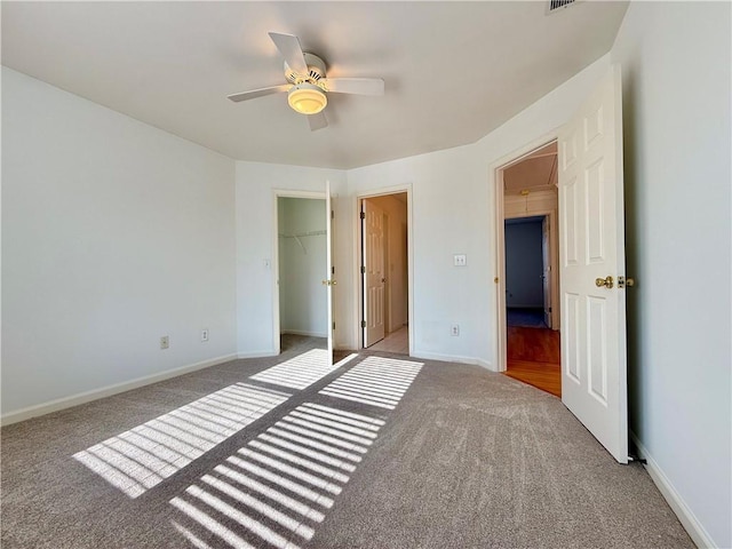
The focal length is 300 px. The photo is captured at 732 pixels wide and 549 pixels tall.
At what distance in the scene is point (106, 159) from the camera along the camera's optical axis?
243 cm

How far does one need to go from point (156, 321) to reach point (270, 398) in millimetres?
1366

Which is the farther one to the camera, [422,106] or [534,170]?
[534,170]

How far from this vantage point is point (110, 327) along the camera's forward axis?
7.98 feet

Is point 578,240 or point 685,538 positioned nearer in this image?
point 685,538

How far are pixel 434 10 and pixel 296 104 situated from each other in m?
0.94

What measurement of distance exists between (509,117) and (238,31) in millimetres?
2209

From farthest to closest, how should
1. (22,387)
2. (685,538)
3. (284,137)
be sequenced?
(284,137)
(22,387)
(685,538)

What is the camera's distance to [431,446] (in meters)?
1.63

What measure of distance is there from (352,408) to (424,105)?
7.91 ft

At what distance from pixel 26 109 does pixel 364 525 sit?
3.22 m

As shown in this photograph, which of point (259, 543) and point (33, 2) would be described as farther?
point (33, 2)

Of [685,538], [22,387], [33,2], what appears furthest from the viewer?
[22,387]

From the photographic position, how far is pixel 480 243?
10.0ft

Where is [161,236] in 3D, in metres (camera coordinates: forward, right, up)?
(2.80, -1.92, 0.36)

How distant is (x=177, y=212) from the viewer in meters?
2.94

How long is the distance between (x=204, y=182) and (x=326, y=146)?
1373 millimetres

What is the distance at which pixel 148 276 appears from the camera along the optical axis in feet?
8.80

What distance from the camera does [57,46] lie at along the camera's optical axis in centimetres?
175

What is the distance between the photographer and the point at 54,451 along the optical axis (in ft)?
5.36

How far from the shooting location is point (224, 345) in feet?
11.0

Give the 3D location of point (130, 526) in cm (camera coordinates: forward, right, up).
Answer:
(113, -89, -96)

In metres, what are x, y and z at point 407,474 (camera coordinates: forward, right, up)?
(1.40, 0.20, -0.94)
